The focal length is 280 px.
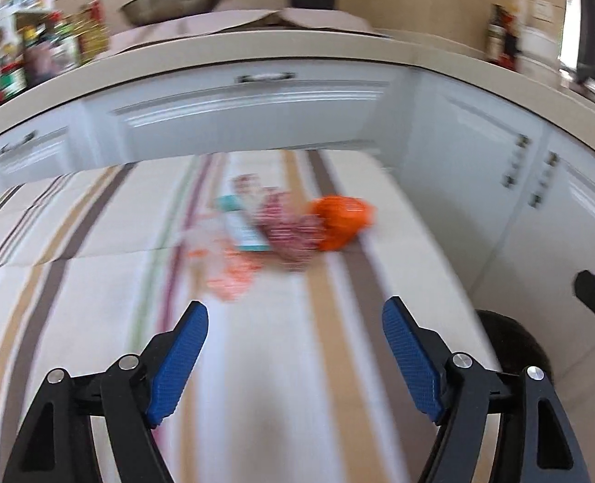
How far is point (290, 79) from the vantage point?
538mm

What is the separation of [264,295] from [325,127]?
55.7 centimetres

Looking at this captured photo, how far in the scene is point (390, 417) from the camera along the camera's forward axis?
0.134 metres

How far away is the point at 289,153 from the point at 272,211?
0.616 ft

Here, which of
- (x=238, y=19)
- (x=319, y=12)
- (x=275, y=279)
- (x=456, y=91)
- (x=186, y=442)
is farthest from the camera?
(x=319, y=12)

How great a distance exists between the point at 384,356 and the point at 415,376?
9.3cm

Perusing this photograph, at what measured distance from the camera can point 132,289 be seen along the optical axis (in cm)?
20.0

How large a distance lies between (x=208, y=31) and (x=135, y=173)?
0.349 m

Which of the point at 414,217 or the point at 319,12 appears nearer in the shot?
the point at 414,217

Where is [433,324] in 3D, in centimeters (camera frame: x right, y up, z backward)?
(9.9, -6.1, -18.2)

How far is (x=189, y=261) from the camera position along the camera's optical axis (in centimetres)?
22.6

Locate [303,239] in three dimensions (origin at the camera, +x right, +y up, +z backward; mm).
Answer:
(5, 2, -214)

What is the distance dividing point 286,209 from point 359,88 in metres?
0.534

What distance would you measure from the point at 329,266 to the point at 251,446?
147mm

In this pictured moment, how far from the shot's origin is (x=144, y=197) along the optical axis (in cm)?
30.2

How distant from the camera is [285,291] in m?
0.206

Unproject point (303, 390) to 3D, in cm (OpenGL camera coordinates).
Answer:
(0.4, -8.8, -14.9)

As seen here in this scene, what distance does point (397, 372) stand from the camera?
15.6 cm

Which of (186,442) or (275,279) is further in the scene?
(275,279)

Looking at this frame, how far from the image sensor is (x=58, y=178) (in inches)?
14.30

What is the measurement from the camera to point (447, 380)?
68 millimetres

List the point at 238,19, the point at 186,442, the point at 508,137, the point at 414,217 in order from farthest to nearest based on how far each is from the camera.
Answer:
the point at 238,19, the point at 508,137, the point at 414,217, the point at 186,442

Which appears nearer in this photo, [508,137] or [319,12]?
[508,137]
